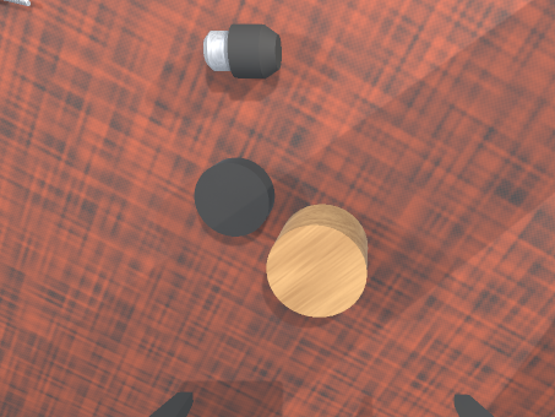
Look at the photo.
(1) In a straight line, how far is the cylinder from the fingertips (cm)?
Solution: 8.3
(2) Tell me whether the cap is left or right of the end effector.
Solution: left
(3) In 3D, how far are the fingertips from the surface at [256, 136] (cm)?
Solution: 14.9
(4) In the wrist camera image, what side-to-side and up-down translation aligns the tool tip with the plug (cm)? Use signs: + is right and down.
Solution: (-3.8, -13.8)
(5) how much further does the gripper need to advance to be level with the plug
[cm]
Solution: 7.1
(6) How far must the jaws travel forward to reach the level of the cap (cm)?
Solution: 9.6
